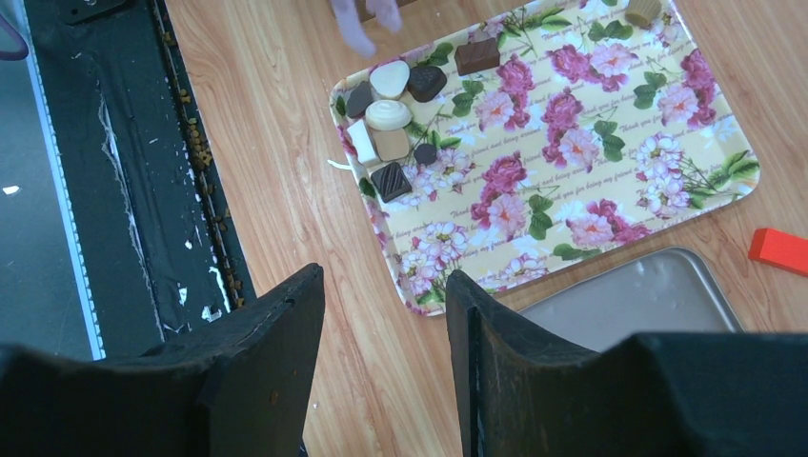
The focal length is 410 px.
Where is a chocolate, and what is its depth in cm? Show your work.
Pixel: (475, 56)
Edges: (455, 62), (499, 51)
Size in pixels = √((499 - 455)² + (62 - 51)²) = 45 px
Actual size ≈ 3.7 cm
Depth = focal length × actual size / size in pixels = 410 × 3.7 / 45 = 33.7 cm
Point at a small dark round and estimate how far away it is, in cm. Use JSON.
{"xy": [425, 152], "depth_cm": 33.9}
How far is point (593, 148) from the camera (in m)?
0.335
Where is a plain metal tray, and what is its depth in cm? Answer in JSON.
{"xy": [657, 294], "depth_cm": 31.9}
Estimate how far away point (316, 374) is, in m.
0.337
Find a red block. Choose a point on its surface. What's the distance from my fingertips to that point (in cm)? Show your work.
Where the fingertips would meet: pixel (383, 276), depth ≈ 14.9 cm
Red block: pixel (778, 249), depth ≈ 30.6 cm
Forward = object depth - fingertip depth = 30.6 - 14.9 = 15.7 cm
Right of the fingertips ≈ 29.3 cm
Down from the fingertips ≈ 0.0 cm
Distance = √(forward² + right² + down²) = √(15.7² + 29.3² + 0.0²) = 33.2 cm
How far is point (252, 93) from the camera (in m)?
0.373
